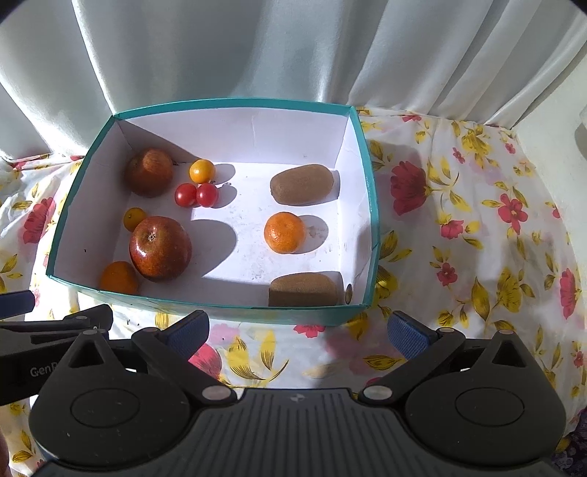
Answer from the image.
(1) I'm trying to figure out how much farther back the floral cloth located at (477,239) is than the white curtain located at (257,48). Any idea (cm)? No need to be exact. Number only.
Solution: 5
(2) What distance separates the point at (396,351) from the camera (cm)? No need to be exact. Number only.
Solution: 27
(3) The point at (115,405) or the point at (319,124): which one is nearer the camera?
Solution: point at (115,405)
(4) dist the white curtain located at (257,48) to the floral cloth located at (477,239) (cm)? No need to be exact. Number only.
Solution: 39
(5) Between the point at (139,346) and the point at (201,185), which is nearer the lens?
Solution: point at (139,346)
